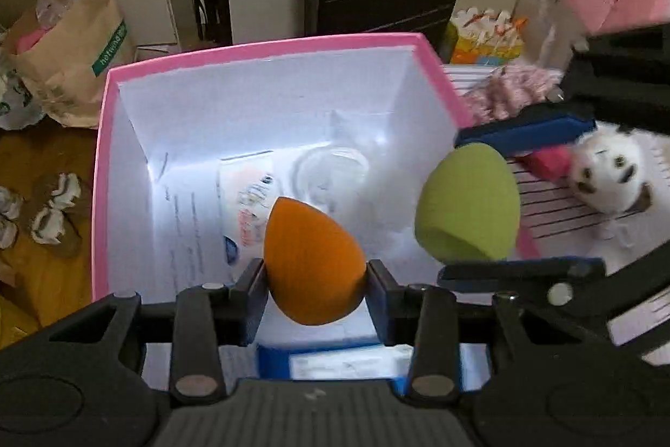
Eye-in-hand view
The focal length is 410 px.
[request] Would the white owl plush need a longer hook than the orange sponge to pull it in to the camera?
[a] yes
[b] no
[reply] [a] yes
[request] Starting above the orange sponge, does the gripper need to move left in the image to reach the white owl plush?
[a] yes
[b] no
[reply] [b] no
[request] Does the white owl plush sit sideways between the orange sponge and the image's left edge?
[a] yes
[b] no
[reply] [b] no
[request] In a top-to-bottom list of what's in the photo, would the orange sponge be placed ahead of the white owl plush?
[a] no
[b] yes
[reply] [a] no
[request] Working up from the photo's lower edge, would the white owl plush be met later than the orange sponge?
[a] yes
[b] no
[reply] [a] yes
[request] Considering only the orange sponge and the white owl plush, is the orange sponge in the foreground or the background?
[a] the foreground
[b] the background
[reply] [a] the foreground
